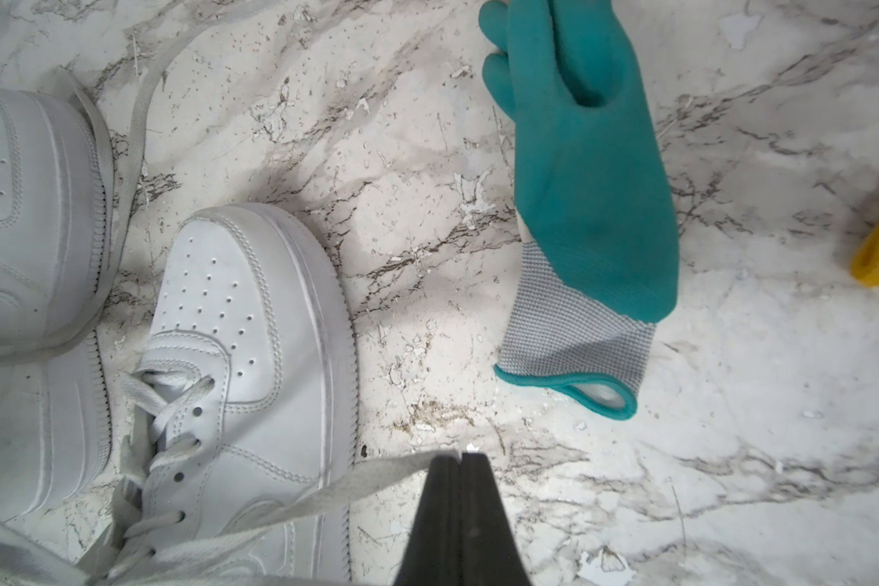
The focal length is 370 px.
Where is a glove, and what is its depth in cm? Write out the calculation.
Location: (586, 172)
Edge pixels: (514, 185), (668, 179)
Apparent span = √((668 - 514)² + (185 - 179)²) = 154 px
Real span ≈ 6.0 cm
Depth = focal length · real span / apparent span = 370 · 6.0 / 154 = 14.4 cm
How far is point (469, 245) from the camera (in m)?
0.198
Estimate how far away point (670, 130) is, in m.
0.170
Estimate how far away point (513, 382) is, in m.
0.178
